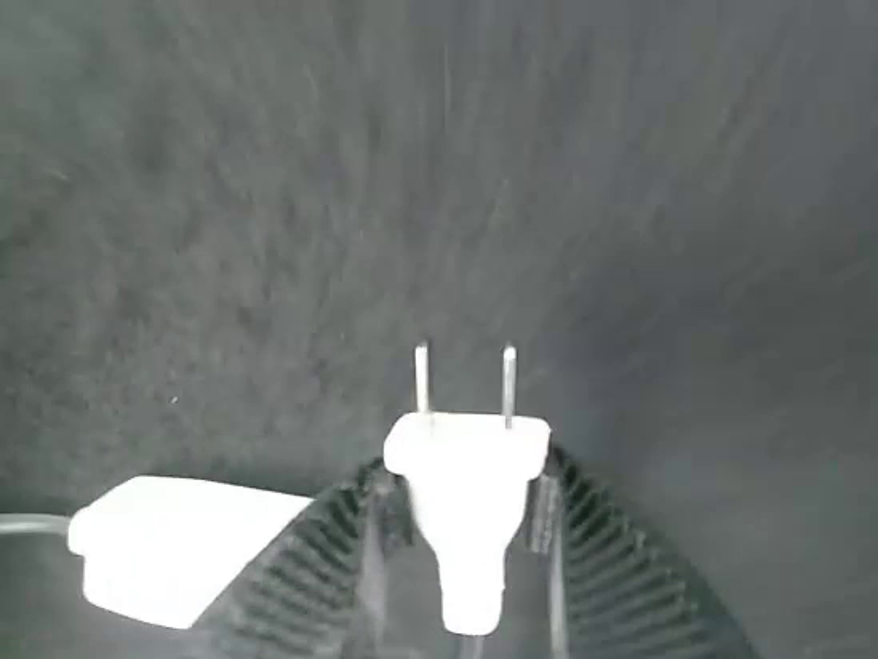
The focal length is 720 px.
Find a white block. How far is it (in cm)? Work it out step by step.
Position in the image: (167, 544)
Edges: (171, 627), (195, 480)
Span in the image = √((195 - 171)² + (627 - 480)²) = 149 px
Actual span ≈ 3.4 cm
Depth = focal length × actual span / span in the image = 720 × 3.4 / 149 = 16.4 cm
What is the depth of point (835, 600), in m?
0.175
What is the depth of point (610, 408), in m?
0.161
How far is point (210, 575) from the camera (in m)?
0.162
